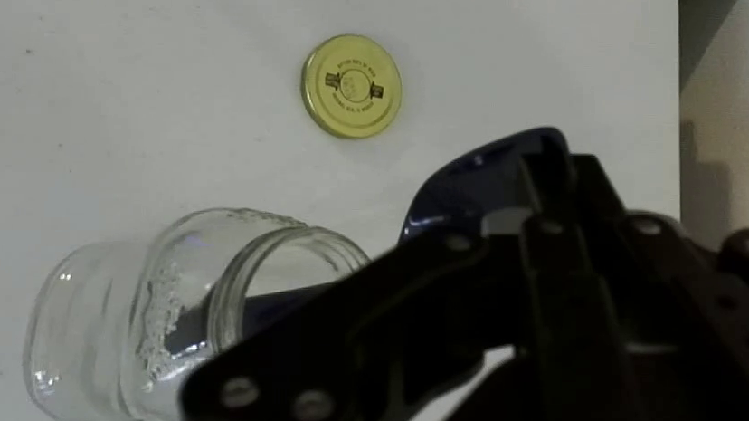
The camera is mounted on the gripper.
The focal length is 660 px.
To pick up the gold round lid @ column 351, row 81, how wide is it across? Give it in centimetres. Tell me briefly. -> The width of the gold round lid @ column 351, row 81 is 6.6 centimetres.
